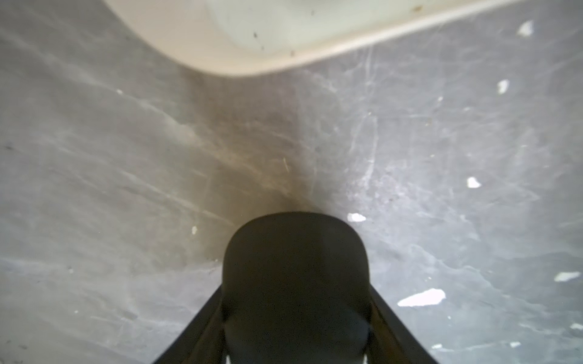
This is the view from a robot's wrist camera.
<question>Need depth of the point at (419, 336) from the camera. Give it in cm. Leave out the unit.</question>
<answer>12.3</answer>
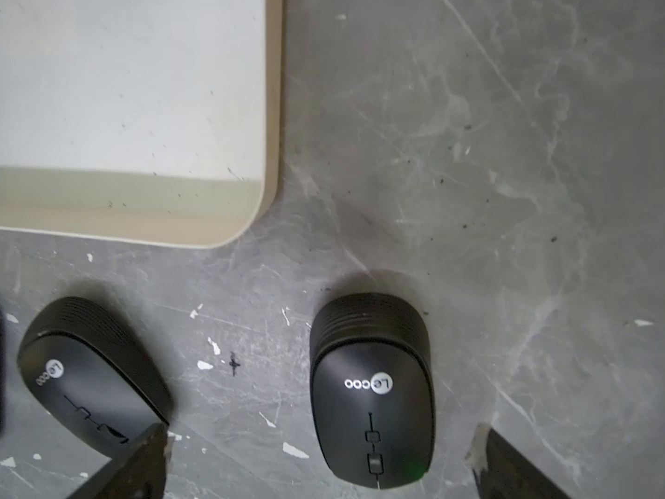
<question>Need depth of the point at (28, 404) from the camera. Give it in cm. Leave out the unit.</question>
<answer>19.9</answer>
